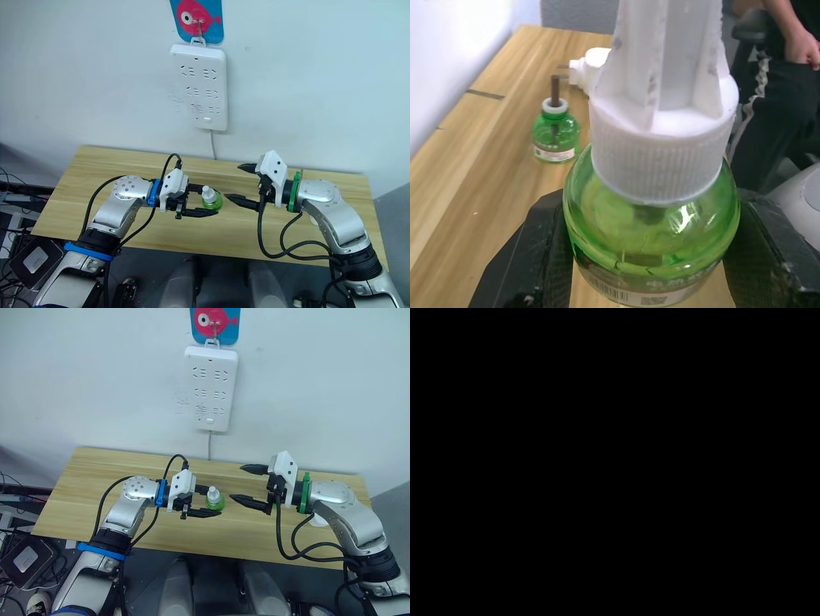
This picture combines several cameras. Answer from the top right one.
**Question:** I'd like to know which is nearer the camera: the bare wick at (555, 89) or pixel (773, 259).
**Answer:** pixel (773, 259)

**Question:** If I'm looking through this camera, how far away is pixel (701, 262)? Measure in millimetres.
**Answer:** 68 mm

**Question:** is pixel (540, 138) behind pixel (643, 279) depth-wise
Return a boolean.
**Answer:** true

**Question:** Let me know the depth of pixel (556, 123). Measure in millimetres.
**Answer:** 269 mm

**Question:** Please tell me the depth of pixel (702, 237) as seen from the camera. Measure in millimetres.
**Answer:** 67 mm

